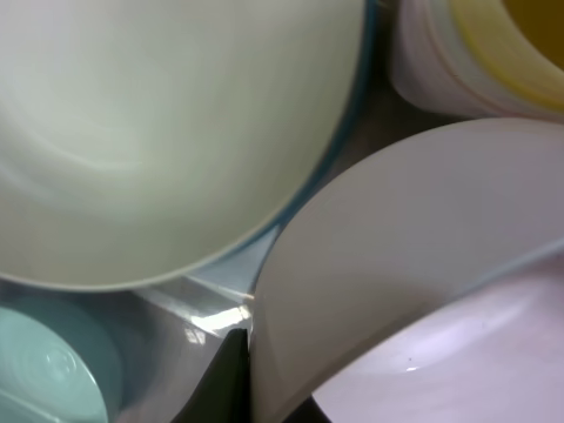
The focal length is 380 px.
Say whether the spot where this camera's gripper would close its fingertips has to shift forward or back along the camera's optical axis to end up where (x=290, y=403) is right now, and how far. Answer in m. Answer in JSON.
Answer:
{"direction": "back", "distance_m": 0.035}

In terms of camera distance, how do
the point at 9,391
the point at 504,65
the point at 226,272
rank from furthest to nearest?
the point at 9,391 → the point at 226,272 → the point at 504,65

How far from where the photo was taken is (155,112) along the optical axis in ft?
0.601

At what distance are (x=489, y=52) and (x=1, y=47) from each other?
0.205 metres

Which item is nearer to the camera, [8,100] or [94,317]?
[8,100]

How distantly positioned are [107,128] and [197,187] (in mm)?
55

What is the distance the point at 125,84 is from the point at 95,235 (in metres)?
0.075

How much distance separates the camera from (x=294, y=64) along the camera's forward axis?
0.539 feet

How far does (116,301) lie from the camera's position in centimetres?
22.3

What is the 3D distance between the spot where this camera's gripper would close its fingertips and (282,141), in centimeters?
9.7

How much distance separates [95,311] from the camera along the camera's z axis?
0.225m

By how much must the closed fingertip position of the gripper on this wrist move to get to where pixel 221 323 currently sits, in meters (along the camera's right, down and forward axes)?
(-0.028, 0.032, 0.127)

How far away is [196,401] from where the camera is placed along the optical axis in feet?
0.197

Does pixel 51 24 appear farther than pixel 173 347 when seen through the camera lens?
No

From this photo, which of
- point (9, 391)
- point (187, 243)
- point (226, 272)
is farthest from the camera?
point (9, 391)

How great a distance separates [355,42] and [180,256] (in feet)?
0.351

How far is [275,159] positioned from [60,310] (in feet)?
0.487

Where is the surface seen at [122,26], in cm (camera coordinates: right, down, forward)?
(-7.6, -8.8, 17.6)

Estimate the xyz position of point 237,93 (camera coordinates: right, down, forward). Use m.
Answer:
(-0.021, -0.055, 0.178)

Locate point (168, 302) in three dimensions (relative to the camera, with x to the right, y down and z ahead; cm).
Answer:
(-6.7, 5.4, 22.2)

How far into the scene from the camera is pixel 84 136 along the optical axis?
184 millimetres

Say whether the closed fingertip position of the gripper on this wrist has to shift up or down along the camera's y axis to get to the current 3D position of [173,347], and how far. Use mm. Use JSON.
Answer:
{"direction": "down", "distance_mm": 49}

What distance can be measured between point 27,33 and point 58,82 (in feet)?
0.086

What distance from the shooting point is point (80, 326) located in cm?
20.2

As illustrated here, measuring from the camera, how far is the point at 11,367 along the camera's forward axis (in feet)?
0.766

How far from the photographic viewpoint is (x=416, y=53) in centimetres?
12.2
